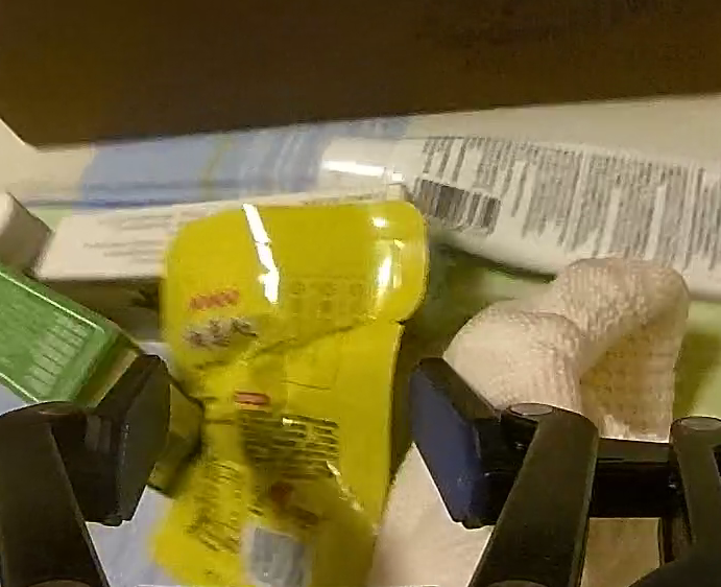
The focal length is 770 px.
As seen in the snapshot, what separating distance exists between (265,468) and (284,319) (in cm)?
3.7

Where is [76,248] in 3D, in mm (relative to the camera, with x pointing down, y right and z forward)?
(-13, -92, 242)

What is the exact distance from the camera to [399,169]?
22.6 cm

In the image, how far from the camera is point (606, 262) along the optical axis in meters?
0.150

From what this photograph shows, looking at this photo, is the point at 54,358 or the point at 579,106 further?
the point at 579,106

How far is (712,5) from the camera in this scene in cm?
18.9

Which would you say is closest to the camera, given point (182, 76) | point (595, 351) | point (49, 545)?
point (49, 545)

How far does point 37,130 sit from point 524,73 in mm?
222

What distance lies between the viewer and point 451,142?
0.228m

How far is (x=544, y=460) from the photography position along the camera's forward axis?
87mm

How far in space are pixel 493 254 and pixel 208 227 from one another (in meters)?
0.079

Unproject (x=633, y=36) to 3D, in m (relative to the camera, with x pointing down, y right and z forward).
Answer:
(-0.071, 0.080, 0.207)

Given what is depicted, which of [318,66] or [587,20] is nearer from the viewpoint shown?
[587,20]

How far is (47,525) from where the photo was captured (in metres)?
0.070

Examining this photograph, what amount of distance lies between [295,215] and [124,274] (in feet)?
0.214

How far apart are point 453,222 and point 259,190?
0.288 feet

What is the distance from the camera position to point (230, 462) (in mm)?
193

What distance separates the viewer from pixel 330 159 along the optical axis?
0.235m

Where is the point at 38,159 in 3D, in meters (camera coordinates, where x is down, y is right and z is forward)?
(-0.061, -0.153, 0.346)

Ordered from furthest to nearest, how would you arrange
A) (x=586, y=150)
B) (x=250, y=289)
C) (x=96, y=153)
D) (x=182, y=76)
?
(x=96, y=153) → (x=182, y=76) → (x=586, y=150) → (x=250, y=289)

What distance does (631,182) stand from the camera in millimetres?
212

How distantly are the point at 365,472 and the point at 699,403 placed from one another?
84 millimetres

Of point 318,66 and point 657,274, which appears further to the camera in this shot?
point 318,66
